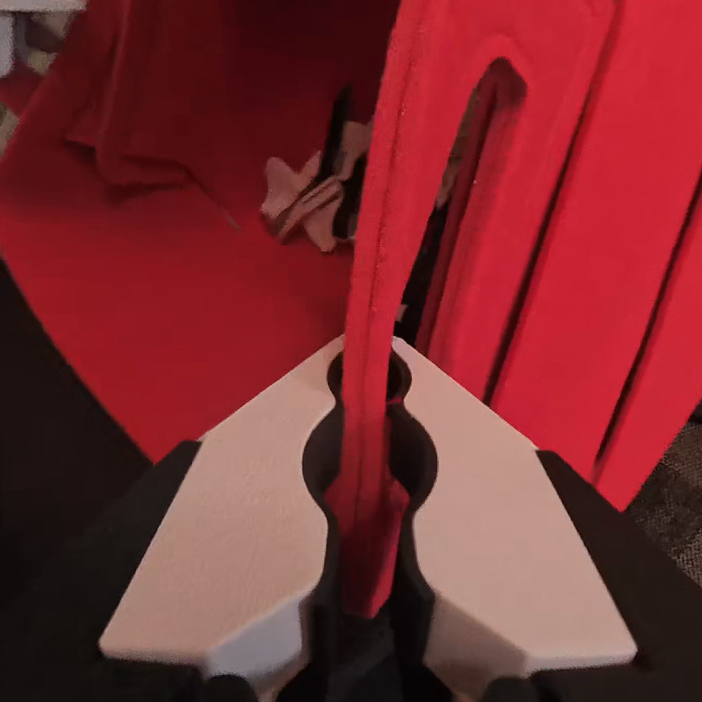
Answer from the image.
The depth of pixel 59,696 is 58mm.
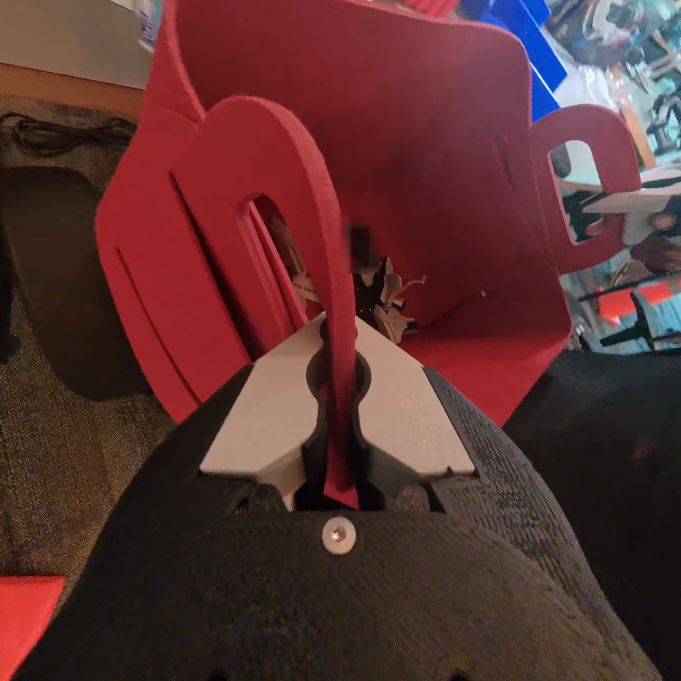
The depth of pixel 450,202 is 366mm.
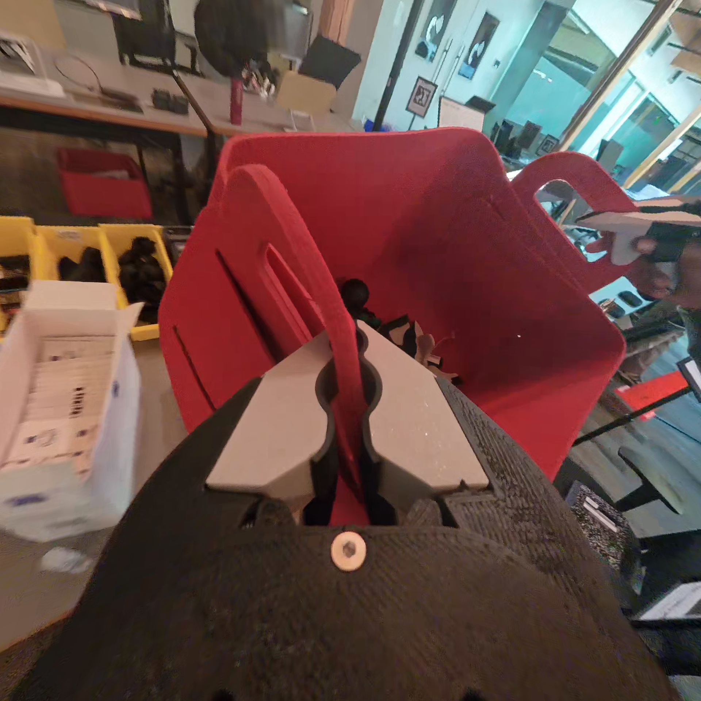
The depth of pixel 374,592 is 45mm.
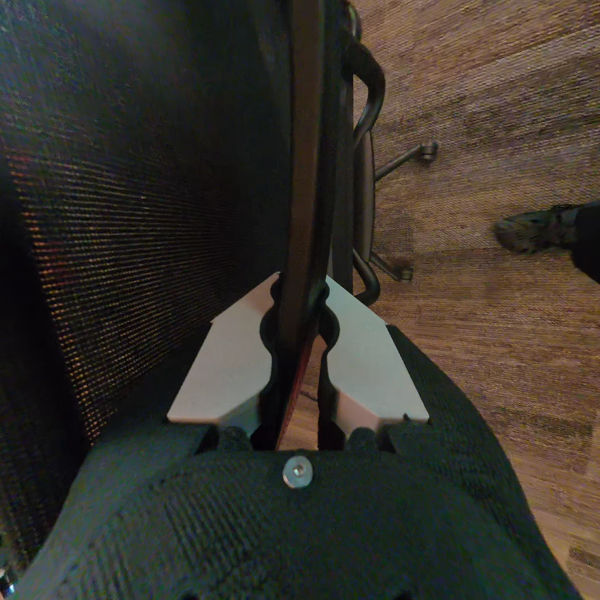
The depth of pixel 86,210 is 83mm.
